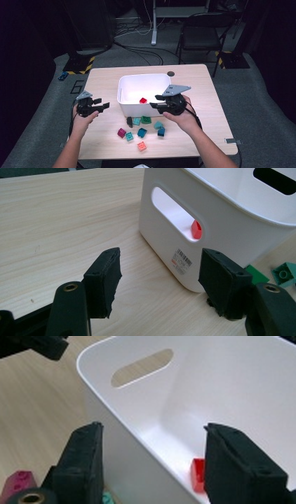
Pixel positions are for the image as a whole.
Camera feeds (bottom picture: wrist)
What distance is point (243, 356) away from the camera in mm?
333

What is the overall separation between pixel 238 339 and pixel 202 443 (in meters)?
0.130

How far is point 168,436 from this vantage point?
39.5cm

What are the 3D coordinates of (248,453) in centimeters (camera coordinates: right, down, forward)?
(2.6, 0.9, 8.2)

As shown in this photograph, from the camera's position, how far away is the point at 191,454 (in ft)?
1.237

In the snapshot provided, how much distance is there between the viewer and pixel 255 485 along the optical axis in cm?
7.2

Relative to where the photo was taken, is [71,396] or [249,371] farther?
[71,396]

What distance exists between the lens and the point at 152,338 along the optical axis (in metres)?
0.317

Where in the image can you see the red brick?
[197, 473]

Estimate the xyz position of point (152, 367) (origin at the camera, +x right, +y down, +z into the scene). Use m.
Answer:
(0.007, -0.084, 0.505)

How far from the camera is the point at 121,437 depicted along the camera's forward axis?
0.225m

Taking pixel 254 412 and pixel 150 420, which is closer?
pixel 254 412

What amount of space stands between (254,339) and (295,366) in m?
0.048

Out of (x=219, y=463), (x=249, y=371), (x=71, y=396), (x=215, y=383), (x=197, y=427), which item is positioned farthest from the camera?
(x=71, y=396)

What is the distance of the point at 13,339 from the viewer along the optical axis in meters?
0.284

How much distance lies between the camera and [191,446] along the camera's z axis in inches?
15.20

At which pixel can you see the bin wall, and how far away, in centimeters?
(282,392), 31.6 centimeters

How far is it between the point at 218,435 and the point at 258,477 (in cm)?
2.4

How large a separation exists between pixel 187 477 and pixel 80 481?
0.968 ft
